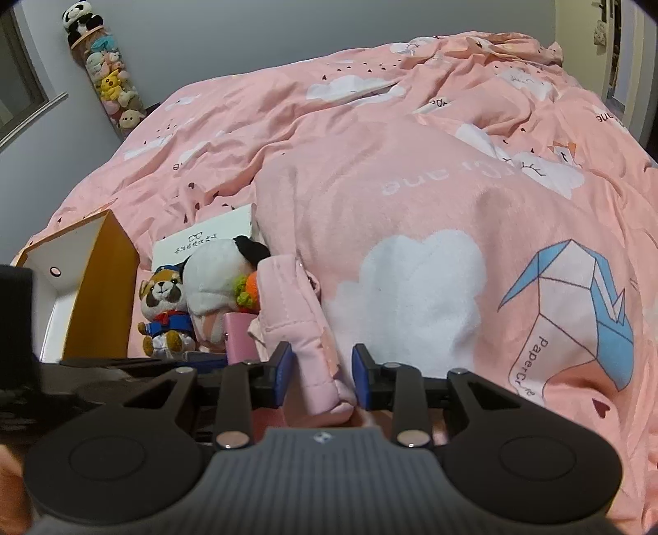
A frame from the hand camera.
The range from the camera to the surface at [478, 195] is 0.161 metres.
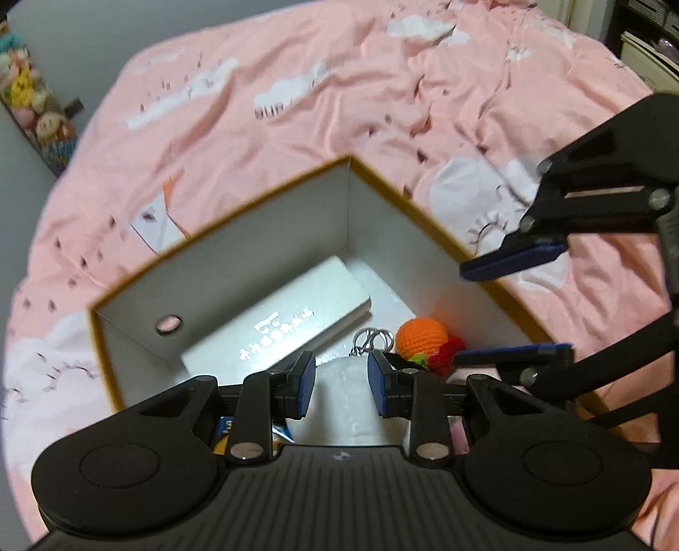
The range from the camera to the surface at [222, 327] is 0.252 metres.
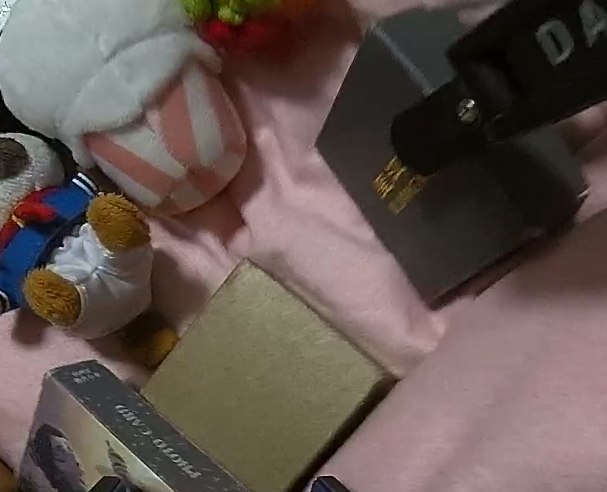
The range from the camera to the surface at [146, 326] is 0.217 metres.
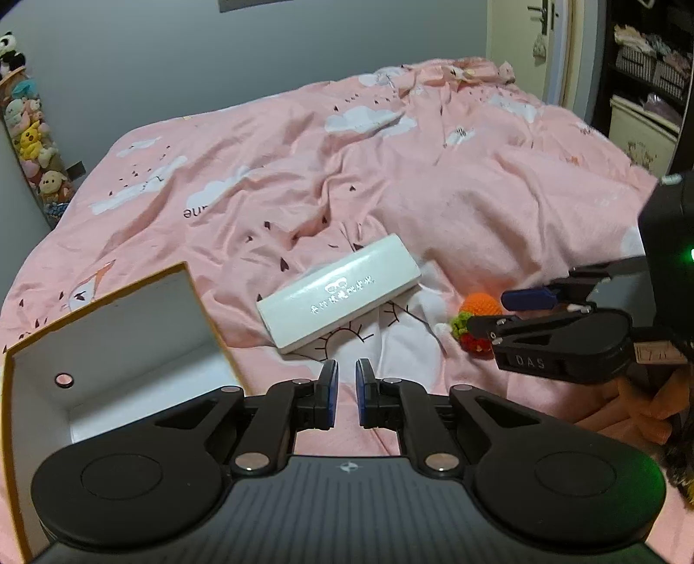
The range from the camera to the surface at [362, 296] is 0.307 metres.
